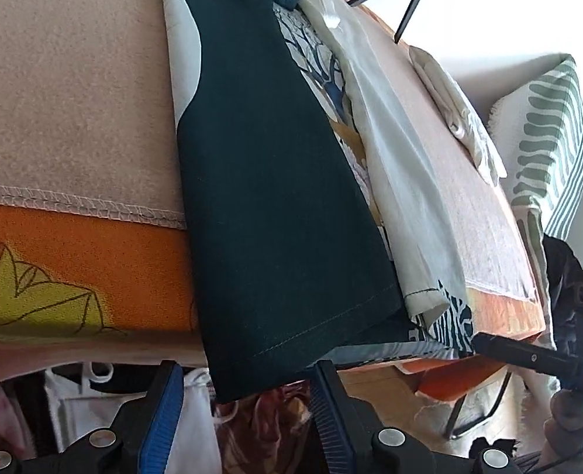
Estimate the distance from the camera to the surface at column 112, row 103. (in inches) 5.3 in.
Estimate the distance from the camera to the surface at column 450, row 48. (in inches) 29.9 in.
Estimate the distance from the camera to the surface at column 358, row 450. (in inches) 2.8 in.
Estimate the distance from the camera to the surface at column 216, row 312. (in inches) 5.0 in.
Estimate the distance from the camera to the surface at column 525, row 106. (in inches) 32.2 in.
